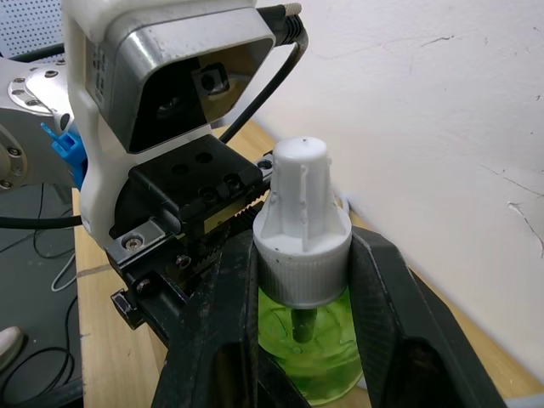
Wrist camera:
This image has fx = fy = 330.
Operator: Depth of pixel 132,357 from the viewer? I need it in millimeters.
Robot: around 266 millimeters
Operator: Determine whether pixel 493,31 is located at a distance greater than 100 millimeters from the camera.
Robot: yes
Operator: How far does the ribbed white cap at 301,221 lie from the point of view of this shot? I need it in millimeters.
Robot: around 80 millimeters
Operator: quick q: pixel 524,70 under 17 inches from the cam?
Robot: yes
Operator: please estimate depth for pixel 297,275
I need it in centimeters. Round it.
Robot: around 8 centimeters
